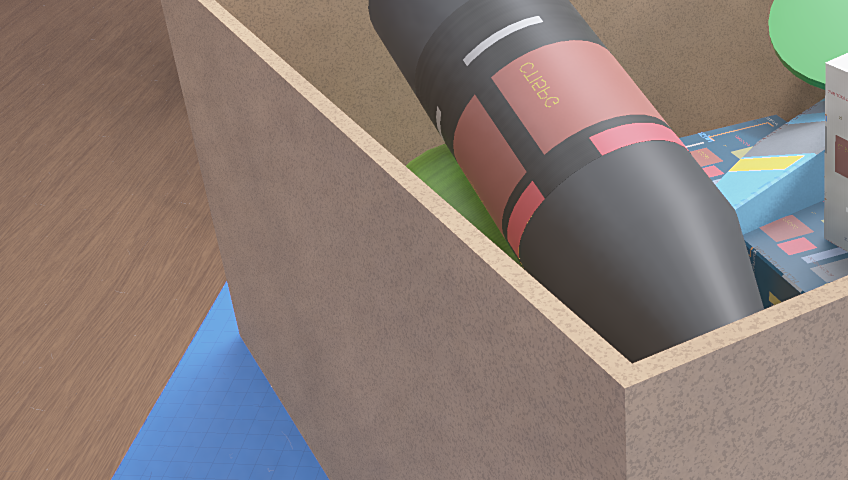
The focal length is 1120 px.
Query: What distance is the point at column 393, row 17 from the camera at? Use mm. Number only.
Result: 374
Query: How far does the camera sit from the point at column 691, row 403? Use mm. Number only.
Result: 177
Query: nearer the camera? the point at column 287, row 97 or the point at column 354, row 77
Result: point at column 287, row 97
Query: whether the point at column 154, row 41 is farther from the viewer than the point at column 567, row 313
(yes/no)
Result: yes
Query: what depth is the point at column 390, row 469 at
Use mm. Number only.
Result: 319
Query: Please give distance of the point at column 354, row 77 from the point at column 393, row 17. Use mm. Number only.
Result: 89
